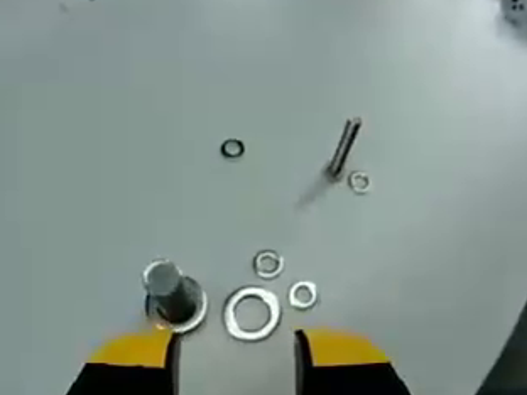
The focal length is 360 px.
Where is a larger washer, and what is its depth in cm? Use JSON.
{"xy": [249, 292], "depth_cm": 21.5}
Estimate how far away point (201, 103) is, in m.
0.31
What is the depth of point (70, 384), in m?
0.18
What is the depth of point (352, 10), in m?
0.41
